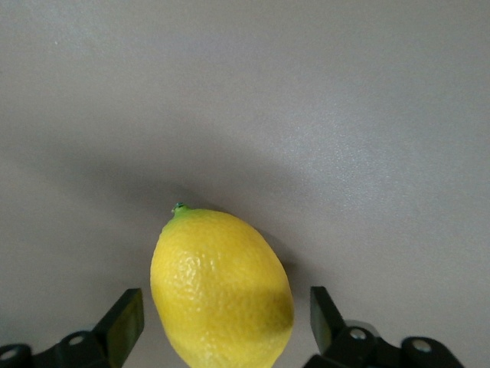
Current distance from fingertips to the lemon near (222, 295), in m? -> approx. 0.042 m
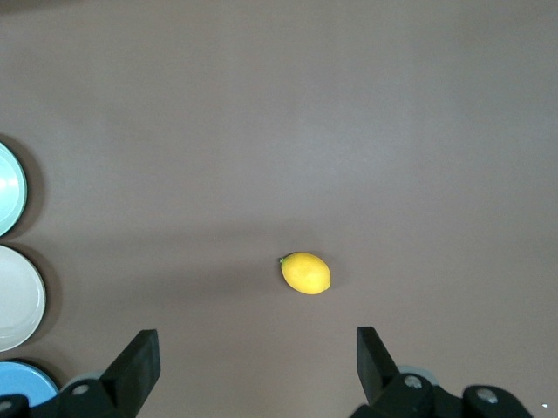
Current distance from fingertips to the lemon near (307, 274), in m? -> approx. 0.391 m
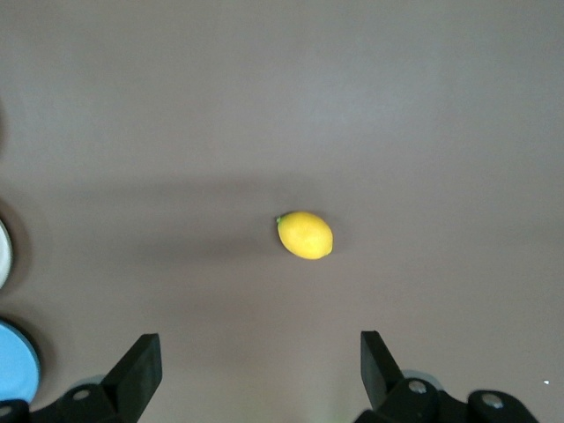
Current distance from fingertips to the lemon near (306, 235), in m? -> approx. 0.342 m
